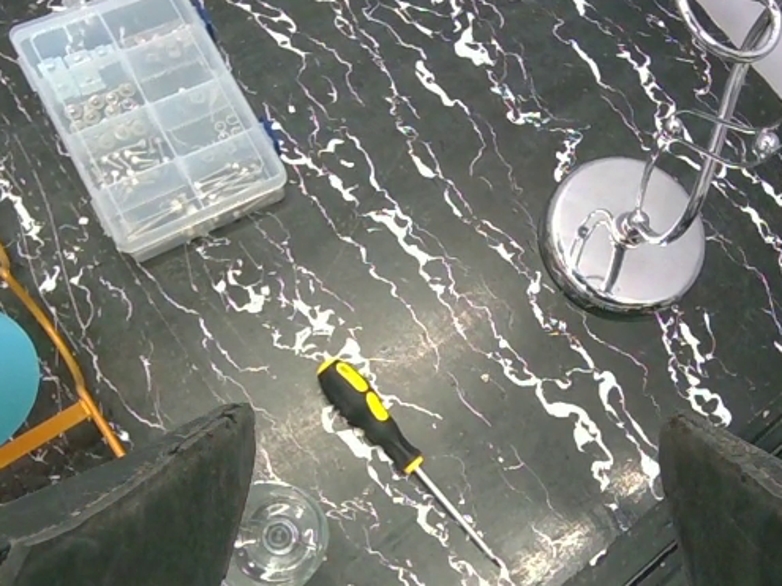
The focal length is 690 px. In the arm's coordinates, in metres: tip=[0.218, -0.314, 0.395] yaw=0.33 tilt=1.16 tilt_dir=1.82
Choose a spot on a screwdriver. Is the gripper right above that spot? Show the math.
Screwdriver: at (345, 384)
Going straight down, the gripper lands at: (372, 505)
Offset right in the picture ≈ -0.024 m
Offset up in the picture ≈ 0.085 m
Picture right, in the arm's axes = (cos(yaw), sin(yaw)) = (cos(0.33), sin(0.33)) = (0.946, 0.324)
Picture up, in the arm's axes = (-sin(yaw), cos(yaw)) = (-0.324, 0.946)
Move = offset right · picture right + offset up · picture up = -0.024 · (0.946, 0.324) + 0.085 · (-0.324, 0.946) = (-0.050, 0.073) m
New position = tip + move = (0.218, -0.314) + (-0.050, 0.073) = (0.168, -0.241) m
Distance to move = √((-0.050)² + 0.073²) = 0.088 m
Lined up (within 0.02 m)? 0.088 ≥ 0.02, so no
